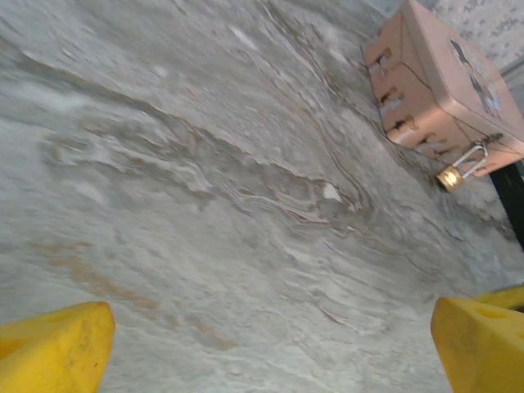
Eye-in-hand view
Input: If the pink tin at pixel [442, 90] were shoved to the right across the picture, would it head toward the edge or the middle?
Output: The edge.
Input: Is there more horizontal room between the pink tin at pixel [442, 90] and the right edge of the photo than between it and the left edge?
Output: No.
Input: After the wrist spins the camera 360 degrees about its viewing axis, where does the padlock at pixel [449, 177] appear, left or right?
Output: Right.
